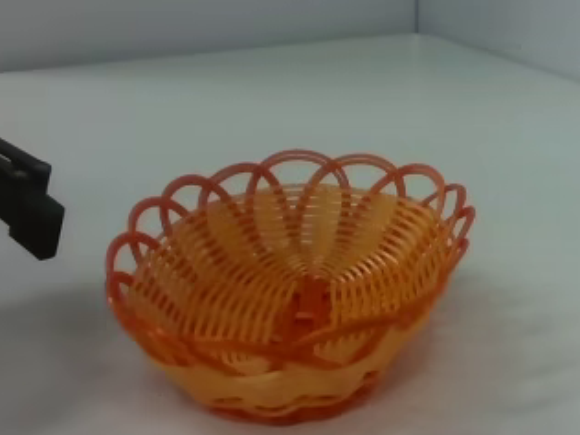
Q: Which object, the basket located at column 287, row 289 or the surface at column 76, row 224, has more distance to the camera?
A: surface at column 76, row 224
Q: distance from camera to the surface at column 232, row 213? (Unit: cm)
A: 42.8
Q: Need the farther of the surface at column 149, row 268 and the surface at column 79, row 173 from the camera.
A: surface at column 79, row 173
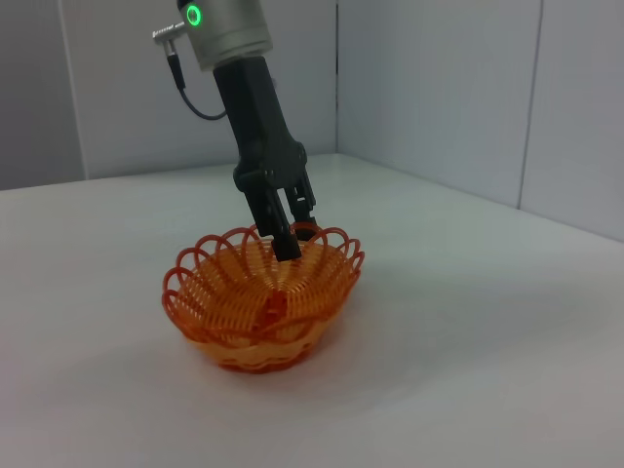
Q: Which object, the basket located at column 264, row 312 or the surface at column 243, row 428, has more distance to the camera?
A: basket located at column 264, row 312
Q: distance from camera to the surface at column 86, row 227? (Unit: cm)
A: 60.6
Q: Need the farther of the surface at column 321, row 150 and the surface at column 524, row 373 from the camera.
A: surface at column 321, row 150
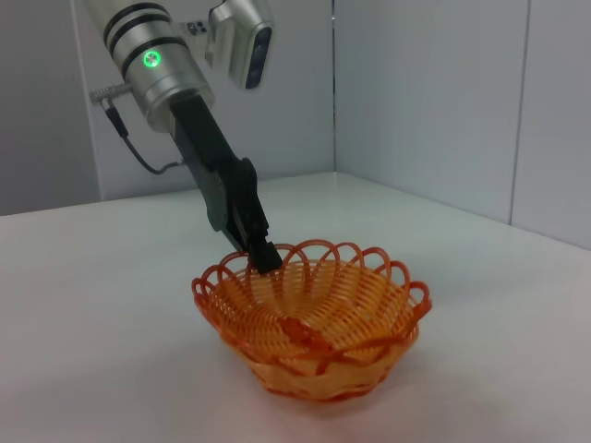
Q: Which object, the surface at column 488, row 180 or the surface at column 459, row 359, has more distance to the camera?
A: surface at column 488, row 180
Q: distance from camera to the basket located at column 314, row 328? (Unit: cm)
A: 39.1
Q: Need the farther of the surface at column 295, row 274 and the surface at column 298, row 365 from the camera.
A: surface at column 295, row 274
